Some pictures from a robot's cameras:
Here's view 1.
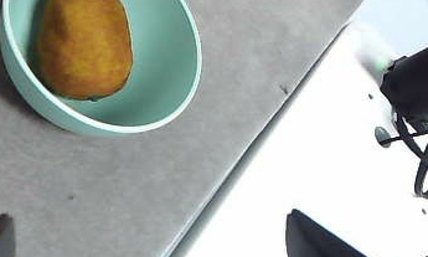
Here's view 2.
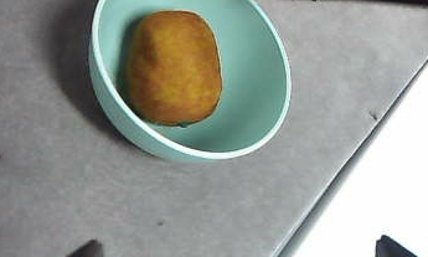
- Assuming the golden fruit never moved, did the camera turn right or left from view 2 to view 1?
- right
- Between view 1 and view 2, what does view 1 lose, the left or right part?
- left
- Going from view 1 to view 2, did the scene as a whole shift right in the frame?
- yes
